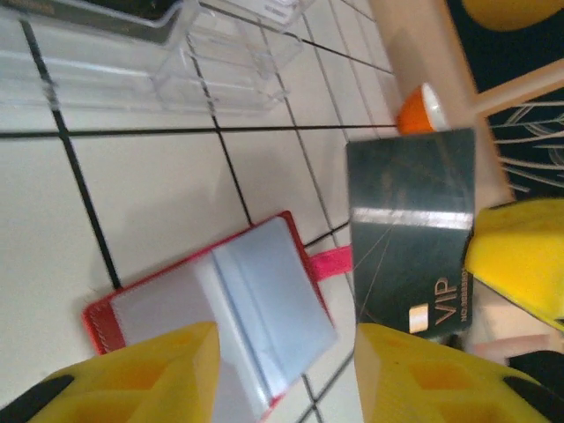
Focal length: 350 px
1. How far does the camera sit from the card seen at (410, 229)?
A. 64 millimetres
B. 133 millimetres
B
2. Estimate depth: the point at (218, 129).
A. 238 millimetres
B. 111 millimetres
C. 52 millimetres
A
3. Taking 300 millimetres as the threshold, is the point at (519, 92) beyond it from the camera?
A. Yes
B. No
A
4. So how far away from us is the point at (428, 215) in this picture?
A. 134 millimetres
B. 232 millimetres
A
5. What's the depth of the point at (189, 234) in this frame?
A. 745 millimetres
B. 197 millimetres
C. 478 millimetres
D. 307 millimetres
B
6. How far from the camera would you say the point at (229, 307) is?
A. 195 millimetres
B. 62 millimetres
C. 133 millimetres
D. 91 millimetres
A
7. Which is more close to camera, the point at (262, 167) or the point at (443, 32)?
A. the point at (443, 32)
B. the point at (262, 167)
B
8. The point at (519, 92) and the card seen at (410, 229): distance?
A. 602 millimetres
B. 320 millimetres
A
